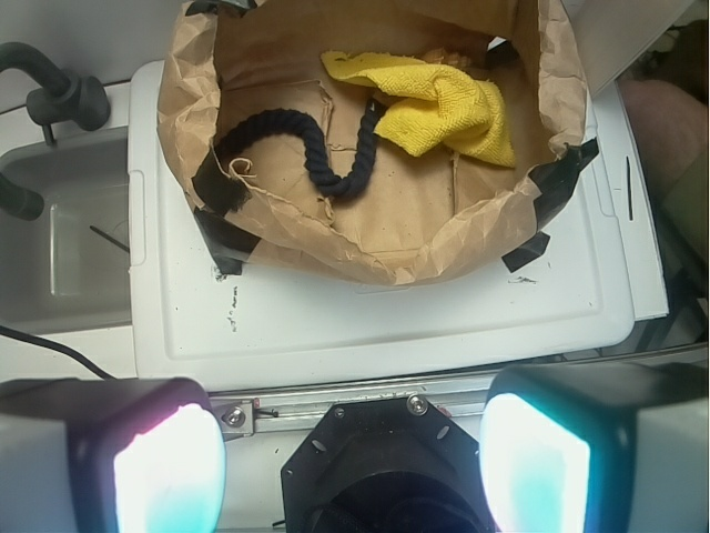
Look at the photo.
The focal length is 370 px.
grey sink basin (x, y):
column 67, row 255
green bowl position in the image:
not in this picture
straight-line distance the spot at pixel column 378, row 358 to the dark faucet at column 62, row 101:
371 millimetres
